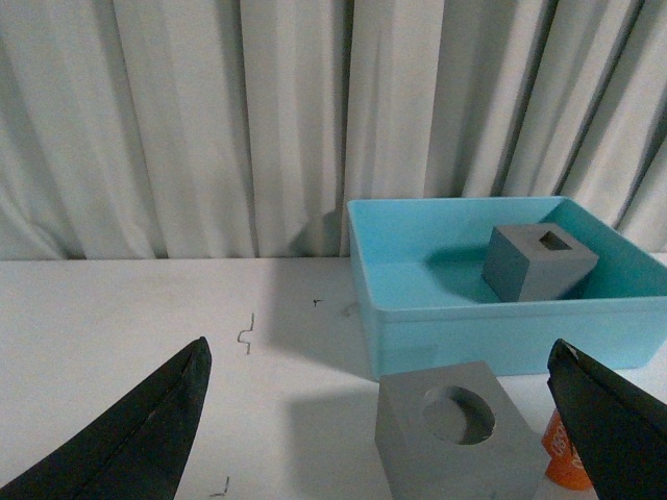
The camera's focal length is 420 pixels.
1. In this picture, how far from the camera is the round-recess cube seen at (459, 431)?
29.7cm
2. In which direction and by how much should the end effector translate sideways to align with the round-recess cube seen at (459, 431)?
8.2cm right
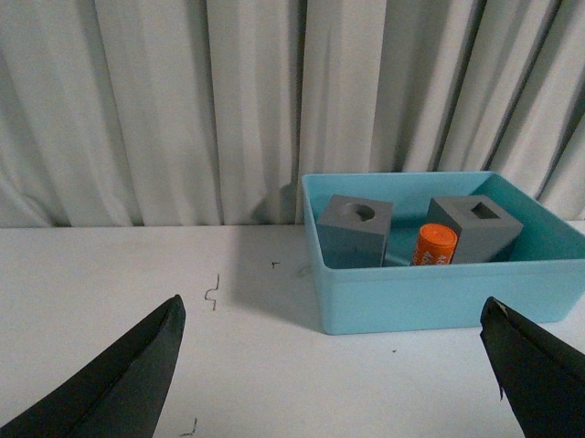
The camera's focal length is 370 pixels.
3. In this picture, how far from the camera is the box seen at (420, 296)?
38.8cm
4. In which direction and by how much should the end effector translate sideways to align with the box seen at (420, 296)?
12.8cm right
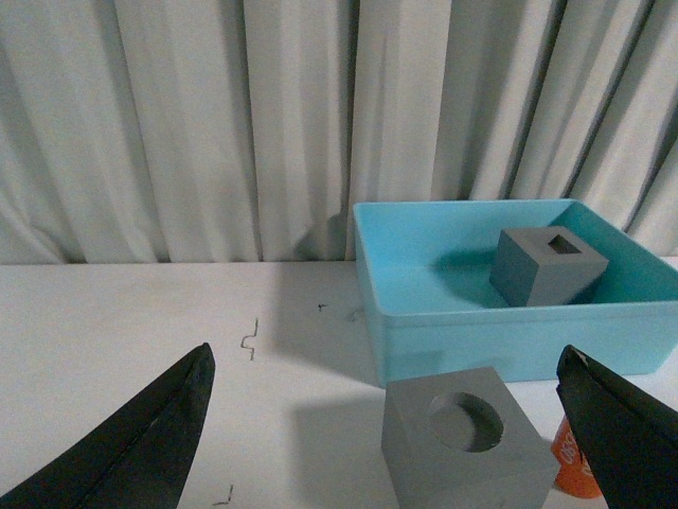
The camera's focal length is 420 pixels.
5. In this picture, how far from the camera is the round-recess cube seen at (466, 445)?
29.1cm
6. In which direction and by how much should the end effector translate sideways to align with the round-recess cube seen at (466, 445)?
8.0cm right
